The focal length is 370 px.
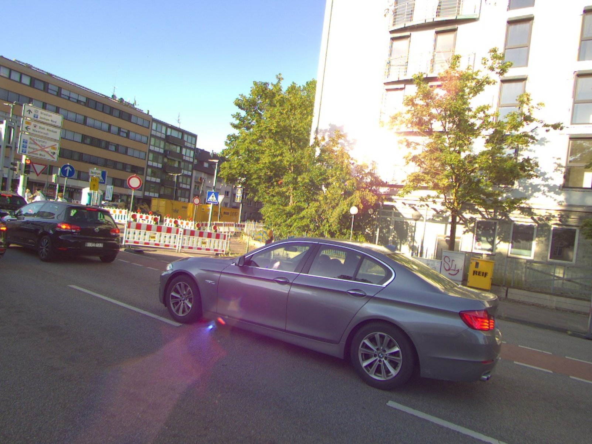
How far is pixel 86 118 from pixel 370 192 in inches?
2215

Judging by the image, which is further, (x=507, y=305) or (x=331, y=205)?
(x=331, y=205)

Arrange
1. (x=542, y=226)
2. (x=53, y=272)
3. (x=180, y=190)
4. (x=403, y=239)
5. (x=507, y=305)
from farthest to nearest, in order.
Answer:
(x=180, y=190), (x=403, y=239), (x=542, y=226), (x=507, y=305), (x=53, y=272)

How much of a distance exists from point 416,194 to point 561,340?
1223 cm

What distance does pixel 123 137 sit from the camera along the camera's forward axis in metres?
64.8

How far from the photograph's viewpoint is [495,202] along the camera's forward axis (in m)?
14.3

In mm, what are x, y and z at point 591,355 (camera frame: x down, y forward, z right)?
(2423, 6692, 5551)

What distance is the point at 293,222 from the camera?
18.8 metres

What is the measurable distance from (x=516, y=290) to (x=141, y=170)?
68.2 metres

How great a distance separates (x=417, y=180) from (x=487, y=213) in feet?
19.4

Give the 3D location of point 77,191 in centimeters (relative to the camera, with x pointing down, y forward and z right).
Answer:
(-466, 5894, -3474)

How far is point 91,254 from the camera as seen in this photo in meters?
9.33

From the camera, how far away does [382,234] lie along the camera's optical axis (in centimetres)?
2019

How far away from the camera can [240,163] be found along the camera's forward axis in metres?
23.3

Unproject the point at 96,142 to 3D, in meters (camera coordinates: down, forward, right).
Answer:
(-13.11, 63.91, -34.36)

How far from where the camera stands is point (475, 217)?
17.9m

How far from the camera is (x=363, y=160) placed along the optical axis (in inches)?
828

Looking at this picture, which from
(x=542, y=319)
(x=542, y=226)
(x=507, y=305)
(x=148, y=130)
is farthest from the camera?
(x=148, y=130)

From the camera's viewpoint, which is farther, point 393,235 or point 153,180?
point 153,180

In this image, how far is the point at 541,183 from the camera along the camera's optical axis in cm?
1666

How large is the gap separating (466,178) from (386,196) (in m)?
6.79

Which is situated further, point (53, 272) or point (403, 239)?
point (403, 239)

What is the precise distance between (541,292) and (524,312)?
6.11 ft
